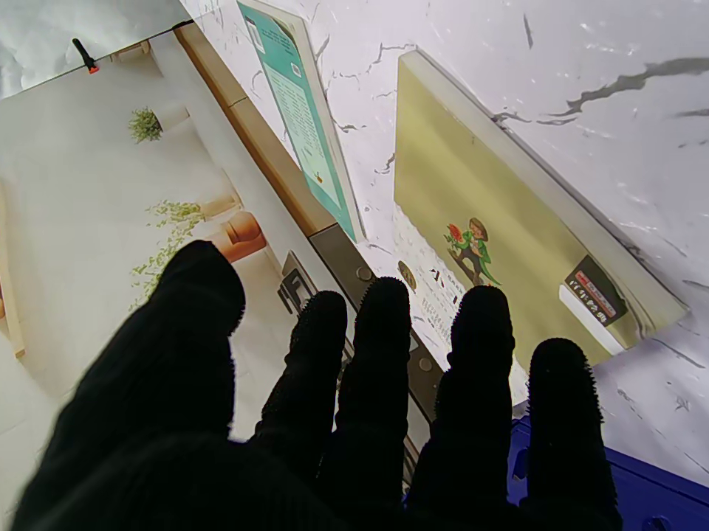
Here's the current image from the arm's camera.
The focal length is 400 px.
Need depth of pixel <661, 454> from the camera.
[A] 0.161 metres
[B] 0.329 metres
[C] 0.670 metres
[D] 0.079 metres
[A] 0.161 metres
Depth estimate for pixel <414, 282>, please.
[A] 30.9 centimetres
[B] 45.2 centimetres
[A] 30.9 centimetres
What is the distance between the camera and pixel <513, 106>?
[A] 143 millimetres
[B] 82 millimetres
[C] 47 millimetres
[A] 143 millimetres
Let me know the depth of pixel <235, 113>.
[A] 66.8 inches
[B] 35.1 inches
[B] 35.1 inches
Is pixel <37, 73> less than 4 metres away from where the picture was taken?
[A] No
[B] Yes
[B] Yes
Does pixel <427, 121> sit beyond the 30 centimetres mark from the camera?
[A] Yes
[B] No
[B] No
